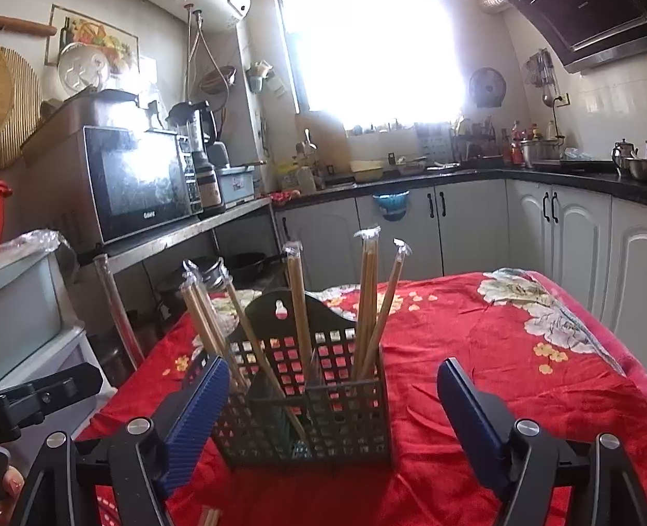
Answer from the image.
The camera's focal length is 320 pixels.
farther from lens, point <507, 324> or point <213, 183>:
point <213, 183>
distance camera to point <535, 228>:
49.5 in
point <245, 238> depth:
67.6 in
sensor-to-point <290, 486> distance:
9.6 in
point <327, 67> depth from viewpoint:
79.0 in
